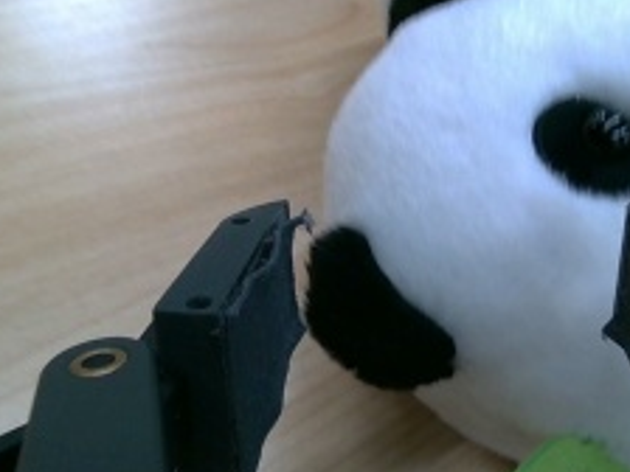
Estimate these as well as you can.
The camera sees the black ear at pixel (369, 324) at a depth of 5.6 inches.
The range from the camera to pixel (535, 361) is 5.4 inches.
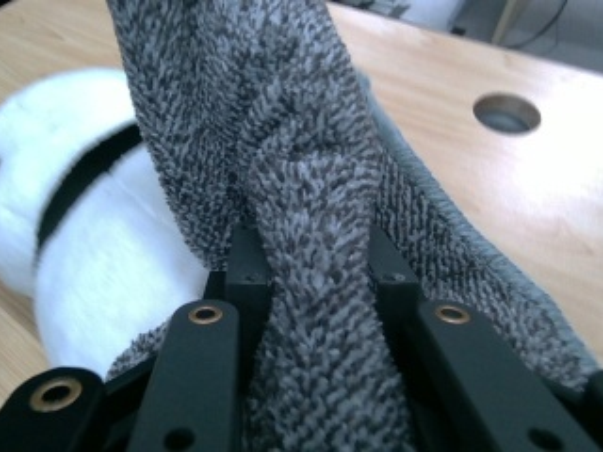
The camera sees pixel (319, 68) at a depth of 3.4 inches.
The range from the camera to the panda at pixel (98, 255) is 4.6 inches.
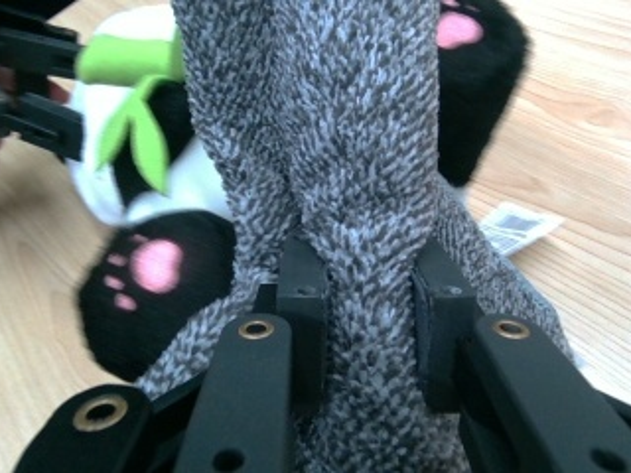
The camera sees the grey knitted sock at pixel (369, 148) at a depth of 3.2 inches.
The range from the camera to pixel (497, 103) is 5.2 inches.
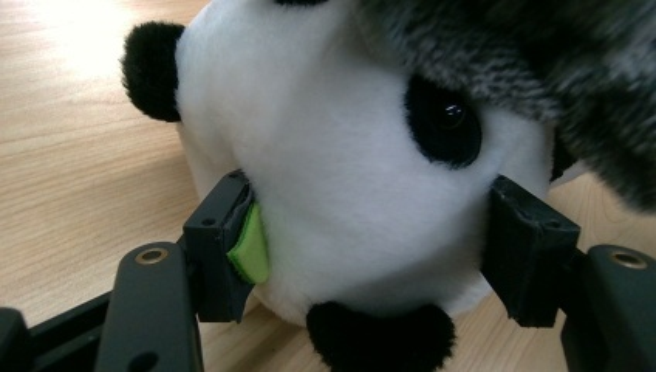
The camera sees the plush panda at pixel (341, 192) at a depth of 3.6 inches.
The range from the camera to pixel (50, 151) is 5.4 inches.
